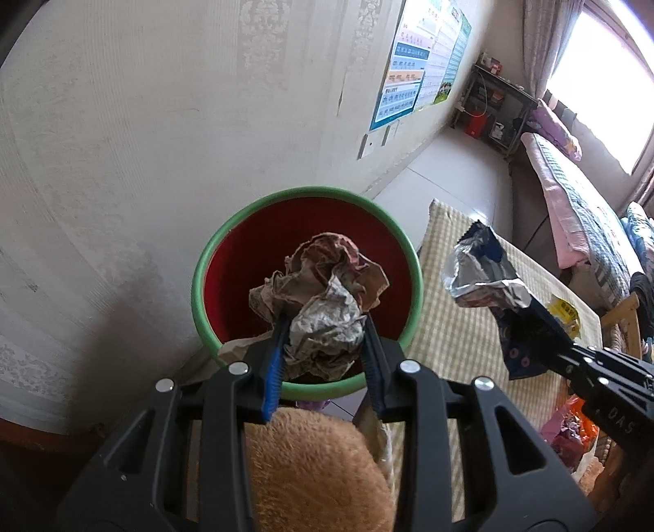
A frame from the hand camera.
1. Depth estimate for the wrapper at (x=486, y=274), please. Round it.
13 cm or so.
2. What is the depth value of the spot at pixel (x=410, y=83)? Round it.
Around 68 cm.
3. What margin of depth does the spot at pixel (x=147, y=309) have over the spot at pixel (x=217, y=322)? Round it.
8 cm, approximately.
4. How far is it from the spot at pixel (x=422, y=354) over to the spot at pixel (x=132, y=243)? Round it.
It comes to 37 cm.
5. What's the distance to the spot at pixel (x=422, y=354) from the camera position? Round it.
About 24 cm.
